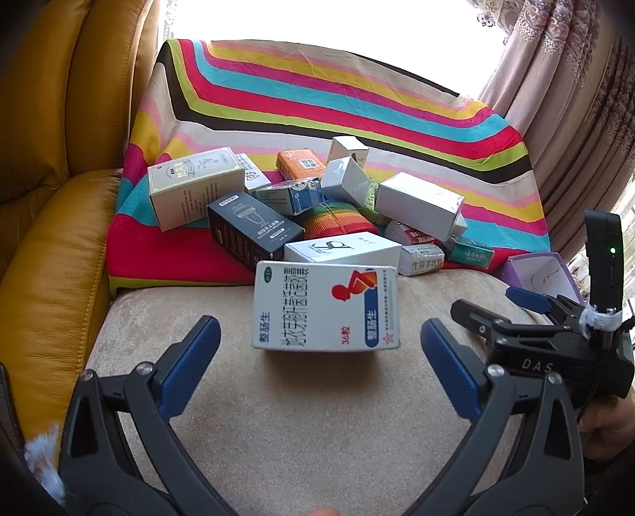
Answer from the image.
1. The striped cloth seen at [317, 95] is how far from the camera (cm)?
Approx. 49.4 cm
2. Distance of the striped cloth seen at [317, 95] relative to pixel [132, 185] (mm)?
Approx. 447 mm
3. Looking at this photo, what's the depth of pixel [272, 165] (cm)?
Approx. 32.4 cm
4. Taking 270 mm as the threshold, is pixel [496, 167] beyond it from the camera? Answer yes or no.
Yes
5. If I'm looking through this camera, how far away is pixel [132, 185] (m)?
Approx. 0.233 m
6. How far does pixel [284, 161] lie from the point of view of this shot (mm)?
Approx. 288 mm
